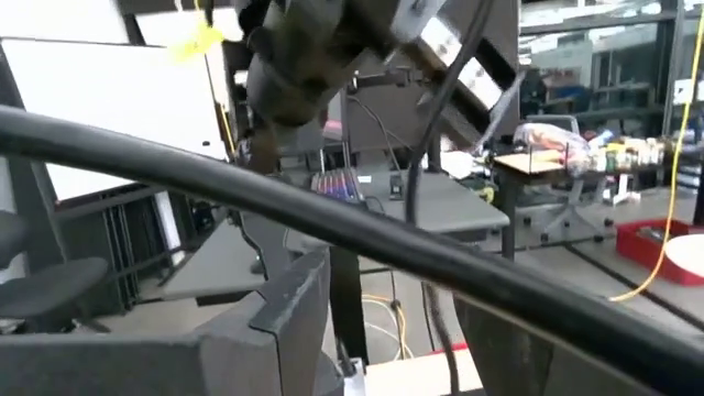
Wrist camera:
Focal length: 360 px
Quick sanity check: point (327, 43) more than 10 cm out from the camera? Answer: yes
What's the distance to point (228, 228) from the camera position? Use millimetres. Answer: Somewhere near 1147 mm.
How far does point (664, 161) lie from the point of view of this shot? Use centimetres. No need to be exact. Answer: The camera is 191 cm from point (664, 161).
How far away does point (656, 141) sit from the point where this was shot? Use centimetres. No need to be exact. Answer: Maybe 198 cm.
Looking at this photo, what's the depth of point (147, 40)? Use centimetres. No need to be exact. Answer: The camera is 279 cm from point (147, 40).
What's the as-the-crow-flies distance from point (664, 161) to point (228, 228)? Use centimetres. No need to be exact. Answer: 225 cm or so.
